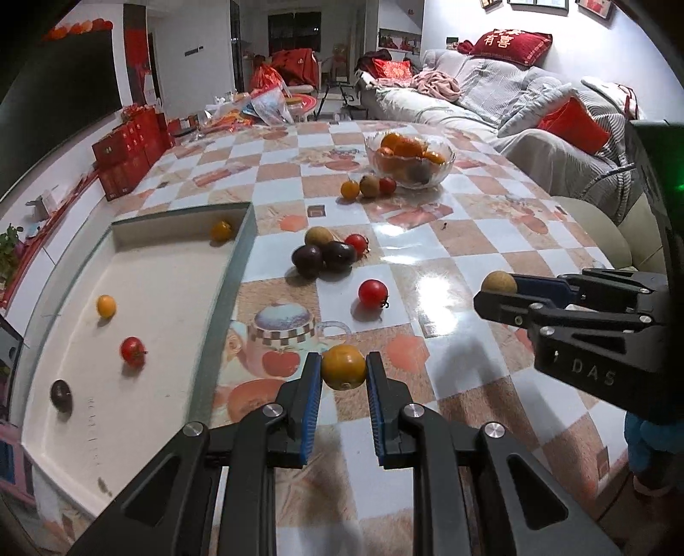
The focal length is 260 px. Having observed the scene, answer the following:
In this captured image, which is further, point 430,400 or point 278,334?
point 278,334

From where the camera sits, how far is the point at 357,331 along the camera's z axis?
0.191 metres

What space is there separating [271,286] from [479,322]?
0.576ft

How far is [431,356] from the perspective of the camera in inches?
7.01

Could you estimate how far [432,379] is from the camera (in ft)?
0.549

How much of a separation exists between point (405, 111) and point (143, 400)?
183.8cm

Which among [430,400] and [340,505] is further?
[430,400]

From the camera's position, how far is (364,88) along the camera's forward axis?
81.47 inches

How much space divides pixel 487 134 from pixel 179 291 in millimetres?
1216

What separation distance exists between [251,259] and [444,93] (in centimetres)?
209.3

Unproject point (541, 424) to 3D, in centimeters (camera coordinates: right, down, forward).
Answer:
(14.7, 9.8, 13.8)

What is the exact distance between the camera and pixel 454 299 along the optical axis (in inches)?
8.29

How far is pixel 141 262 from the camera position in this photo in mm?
229

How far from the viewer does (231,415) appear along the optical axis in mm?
146

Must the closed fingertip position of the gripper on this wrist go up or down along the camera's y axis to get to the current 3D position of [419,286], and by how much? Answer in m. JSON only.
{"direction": "up", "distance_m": 0.040}

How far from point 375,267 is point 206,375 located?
0.162 metres

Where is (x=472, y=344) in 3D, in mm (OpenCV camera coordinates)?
(98, 40, 184)

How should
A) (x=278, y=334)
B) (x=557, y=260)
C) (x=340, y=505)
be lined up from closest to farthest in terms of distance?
1. (x=340, y=505)
2. (x=278, y=334)
3. (x=557, y=260)

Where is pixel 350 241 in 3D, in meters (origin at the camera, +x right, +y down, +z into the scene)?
(0.005, -0.045, 0.232)

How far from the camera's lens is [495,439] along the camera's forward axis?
0.198 feet

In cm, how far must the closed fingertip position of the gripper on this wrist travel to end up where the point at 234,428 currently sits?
6.9

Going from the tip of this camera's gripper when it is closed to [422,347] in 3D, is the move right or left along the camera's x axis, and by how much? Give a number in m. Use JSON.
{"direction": "right", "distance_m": 0.056}

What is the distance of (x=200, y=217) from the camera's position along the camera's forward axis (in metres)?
0.243

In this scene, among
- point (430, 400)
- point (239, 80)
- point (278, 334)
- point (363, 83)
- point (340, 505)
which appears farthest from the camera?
point (239, 80)

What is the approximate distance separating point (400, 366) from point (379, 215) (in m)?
0.176

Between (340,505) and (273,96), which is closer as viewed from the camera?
(340,505)

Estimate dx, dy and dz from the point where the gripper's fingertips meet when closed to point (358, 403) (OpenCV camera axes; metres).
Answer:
(0.009, 0.036, 0.026)
